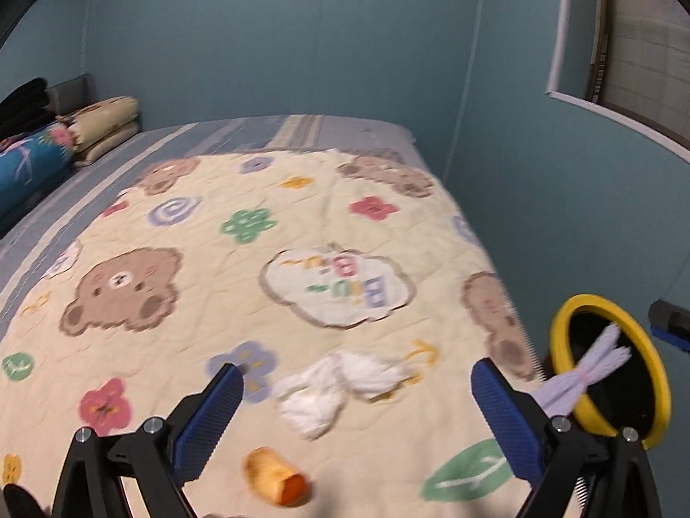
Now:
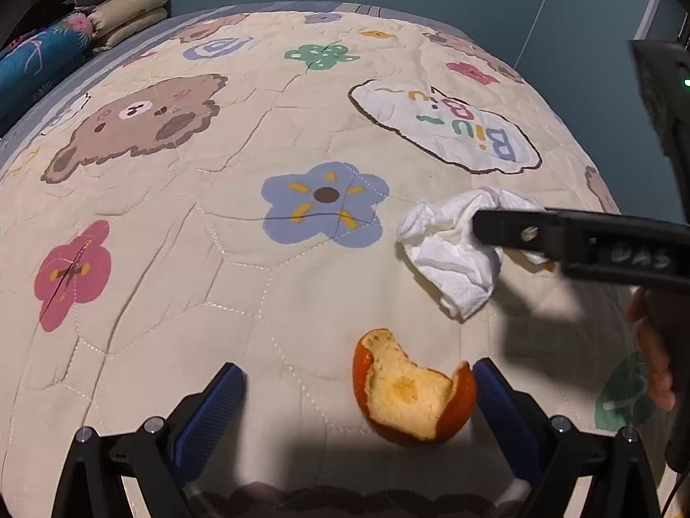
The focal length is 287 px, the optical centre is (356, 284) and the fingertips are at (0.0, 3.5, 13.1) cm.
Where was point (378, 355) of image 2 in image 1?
[261, 461]
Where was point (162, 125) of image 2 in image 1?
[142, 303]
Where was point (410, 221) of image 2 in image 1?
[279, 388]
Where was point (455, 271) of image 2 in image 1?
[303, 415]
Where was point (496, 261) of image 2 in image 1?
[337, 402]
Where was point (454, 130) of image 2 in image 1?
[334, 294]
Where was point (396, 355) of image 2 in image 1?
[273, 459]
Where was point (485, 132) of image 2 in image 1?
[362, 286]
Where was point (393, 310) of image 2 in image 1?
[273, 436]
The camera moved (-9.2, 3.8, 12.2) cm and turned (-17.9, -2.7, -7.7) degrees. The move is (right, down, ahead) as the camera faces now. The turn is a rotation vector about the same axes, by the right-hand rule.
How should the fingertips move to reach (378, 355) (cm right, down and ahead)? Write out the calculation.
Match in image 1: (261, 461)
Lens distortion: too large to triangulate
Depth ≈ 11.0 cm
Right of the camera = (x - centre x) · depth / focal length = (378 - 356) · 11.0 / 287 = 0.8 cm
Down from the camera = (y - centre y) · depth / focal length = (355 - 284) · 11.0 / 287 = 2.7 cm
Offset = (right, down, depth) - fingertips = (0.8, 2.7, 11.0) - (0.0, 3.5, 13.1) = (0.8, -0.8, -2.1) cm
Between the fingers? maybe
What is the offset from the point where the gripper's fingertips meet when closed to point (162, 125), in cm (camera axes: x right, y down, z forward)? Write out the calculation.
Match in image 1: (142, 303)
Lens distortion: too large to triangulate
Depth ≈ 19.3 cm
Right of the camera ≈ -18.3 cm
Down from the camera ≈ -15.0 cm
Offset = (right, down, depth) - fingertips = (-18.3, -15.0, 19.3) - (0.0, 3.5, 13.1) = (-18.3, -18.5, 6.2) cm
Between the fingers? no
